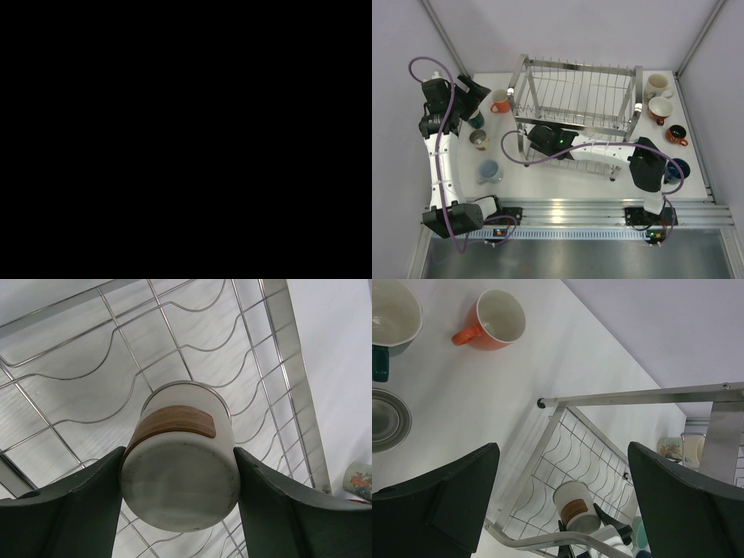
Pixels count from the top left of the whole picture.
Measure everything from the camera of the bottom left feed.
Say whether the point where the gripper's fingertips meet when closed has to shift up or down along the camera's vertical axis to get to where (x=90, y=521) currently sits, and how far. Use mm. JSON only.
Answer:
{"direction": "down", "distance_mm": 20}

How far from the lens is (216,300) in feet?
0.849

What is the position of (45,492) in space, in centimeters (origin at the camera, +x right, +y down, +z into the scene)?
(-4.9, 2.5, 7.8)

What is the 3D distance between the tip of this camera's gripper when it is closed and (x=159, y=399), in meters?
0.038

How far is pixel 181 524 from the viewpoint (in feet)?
0.407

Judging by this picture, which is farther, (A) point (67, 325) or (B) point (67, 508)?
(A) point (67, 325)

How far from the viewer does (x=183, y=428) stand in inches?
4.38

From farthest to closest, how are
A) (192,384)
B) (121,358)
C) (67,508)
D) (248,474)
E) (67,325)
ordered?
(121,358), (67,325), (192,384), (248,474), (67,508)

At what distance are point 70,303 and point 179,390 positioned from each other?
133 mm

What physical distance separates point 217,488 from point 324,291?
0.401 m

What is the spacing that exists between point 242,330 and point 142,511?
25.5 centimetres

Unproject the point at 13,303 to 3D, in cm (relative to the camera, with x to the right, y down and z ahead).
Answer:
(-13.7, -9.3, 17.9)

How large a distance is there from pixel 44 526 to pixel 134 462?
5.1 centimetres

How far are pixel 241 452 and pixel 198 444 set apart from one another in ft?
0.133

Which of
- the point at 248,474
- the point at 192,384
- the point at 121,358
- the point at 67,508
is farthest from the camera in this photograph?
the point at 121,358

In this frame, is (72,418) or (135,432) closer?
(135,432)

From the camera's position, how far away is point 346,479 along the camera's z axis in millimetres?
504

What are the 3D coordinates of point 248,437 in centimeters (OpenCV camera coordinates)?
(9.1, 2.5, 33.1)

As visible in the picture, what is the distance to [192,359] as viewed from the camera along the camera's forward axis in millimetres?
264

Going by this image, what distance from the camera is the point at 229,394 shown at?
30.0 cm

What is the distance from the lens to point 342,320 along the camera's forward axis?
398mm

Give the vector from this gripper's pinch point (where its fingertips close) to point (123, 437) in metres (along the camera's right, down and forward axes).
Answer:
(-0.063, -0.002, 0.093)

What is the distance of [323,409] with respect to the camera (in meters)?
0.418

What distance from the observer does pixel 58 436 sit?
211mm

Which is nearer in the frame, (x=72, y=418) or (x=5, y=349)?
(x=5, y=349)

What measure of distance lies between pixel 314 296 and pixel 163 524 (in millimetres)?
400

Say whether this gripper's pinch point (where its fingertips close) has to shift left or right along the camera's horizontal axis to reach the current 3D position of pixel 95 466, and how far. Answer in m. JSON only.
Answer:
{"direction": "left", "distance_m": 0.039}
